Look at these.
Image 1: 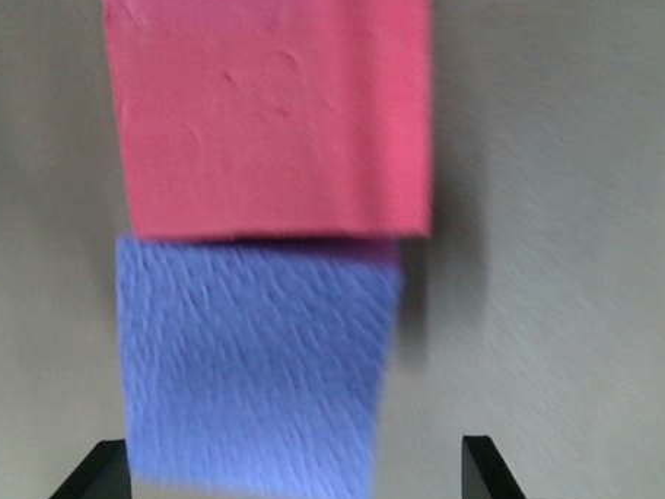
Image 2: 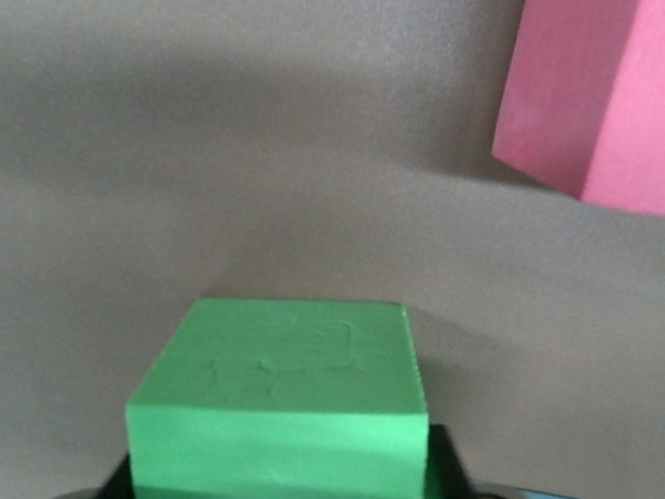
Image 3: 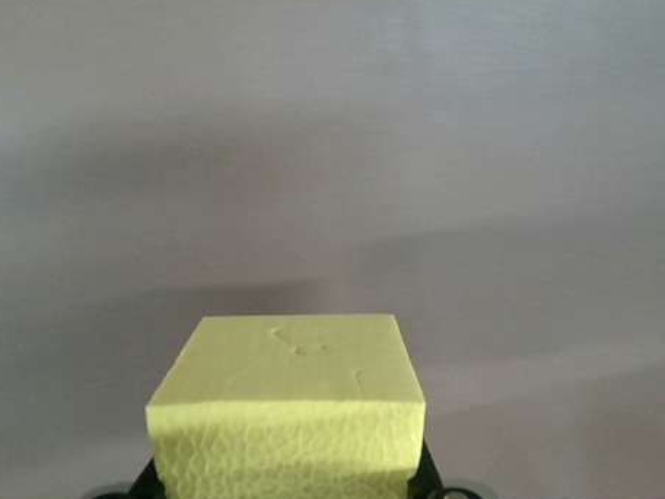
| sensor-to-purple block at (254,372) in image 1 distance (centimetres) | 12 |
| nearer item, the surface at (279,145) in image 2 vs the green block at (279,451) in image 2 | green block at (279,451) in image 2 |
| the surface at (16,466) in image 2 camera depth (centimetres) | 19 |
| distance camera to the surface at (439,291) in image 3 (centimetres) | 26 |
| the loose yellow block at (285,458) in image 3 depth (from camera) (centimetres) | 12 |
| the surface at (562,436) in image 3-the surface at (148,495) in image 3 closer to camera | surface at (148,495) in image 3 |
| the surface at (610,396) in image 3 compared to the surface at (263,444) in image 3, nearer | surface at (263,444) in image 3 |
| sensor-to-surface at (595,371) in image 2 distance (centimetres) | 17 |
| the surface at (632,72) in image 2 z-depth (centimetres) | 9 |
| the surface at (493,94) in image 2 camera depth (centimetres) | 15 |
